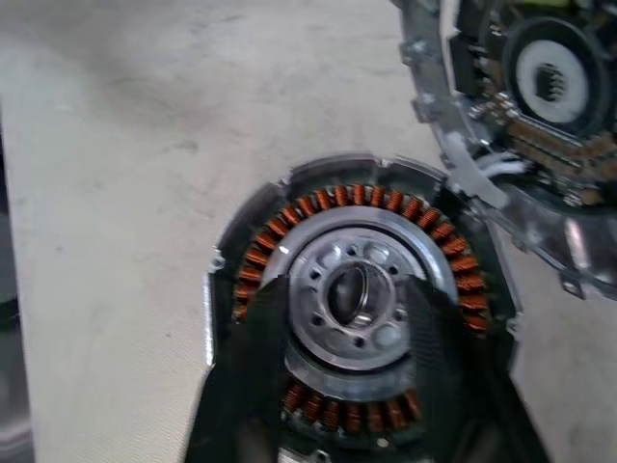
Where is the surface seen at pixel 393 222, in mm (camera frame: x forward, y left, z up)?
(107, -24, 3)

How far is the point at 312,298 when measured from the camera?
0.336 ft

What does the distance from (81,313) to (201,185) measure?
0.07m

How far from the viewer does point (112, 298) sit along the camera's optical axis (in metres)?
0.15

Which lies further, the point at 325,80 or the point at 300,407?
the point at 325,80

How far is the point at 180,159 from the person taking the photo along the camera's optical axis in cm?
16.9

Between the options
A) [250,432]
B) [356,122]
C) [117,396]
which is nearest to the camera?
[250,432]

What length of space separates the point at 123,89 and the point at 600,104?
19.6 centimetres

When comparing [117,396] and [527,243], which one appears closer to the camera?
[527,243]

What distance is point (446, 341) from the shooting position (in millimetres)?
71

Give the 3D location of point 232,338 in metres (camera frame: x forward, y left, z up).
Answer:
(0.074, 0.014, -0.020)

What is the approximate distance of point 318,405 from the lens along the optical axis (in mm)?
93

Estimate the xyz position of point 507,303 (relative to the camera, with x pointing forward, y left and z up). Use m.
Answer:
(0.097, -0.051, -0.018)

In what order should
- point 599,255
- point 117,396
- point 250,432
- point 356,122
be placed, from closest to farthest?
point 250,432 → point 599,255 → point 117,396 → point 356,122

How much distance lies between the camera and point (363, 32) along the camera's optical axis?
7.39 inches

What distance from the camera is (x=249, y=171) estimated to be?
0.533 ft

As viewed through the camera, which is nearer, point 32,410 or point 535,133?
point 535,133

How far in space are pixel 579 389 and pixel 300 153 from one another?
12.8 cm

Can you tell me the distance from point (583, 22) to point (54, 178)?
7.71 inches

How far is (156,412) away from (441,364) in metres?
0.10

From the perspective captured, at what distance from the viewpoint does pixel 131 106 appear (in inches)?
7.29

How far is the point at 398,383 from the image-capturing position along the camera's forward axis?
95 mm

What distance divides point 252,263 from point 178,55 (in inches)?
5.56
